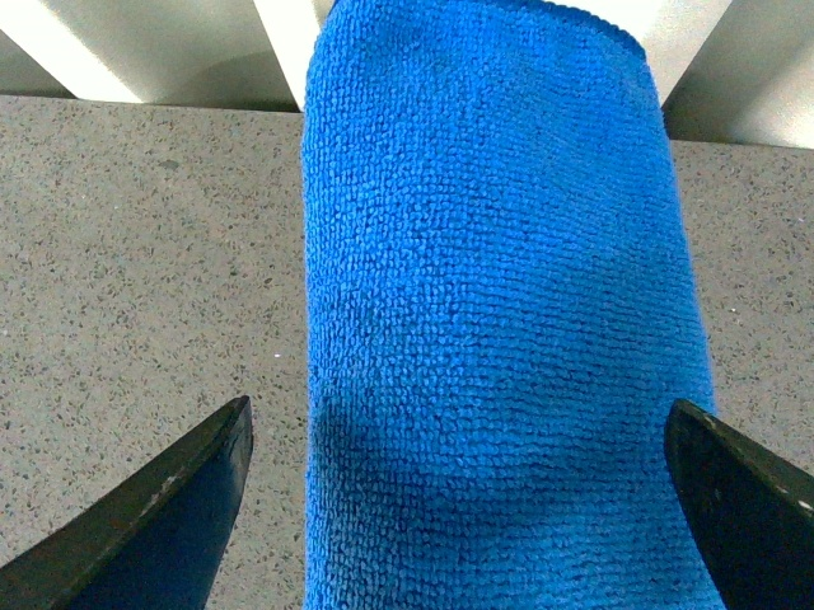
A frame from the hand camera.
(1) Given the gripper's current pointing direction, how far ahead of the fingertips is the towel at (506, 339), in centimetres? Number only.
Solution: 0.7
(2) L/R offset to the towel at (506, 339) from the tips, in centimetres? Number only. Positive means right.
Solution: +1.1
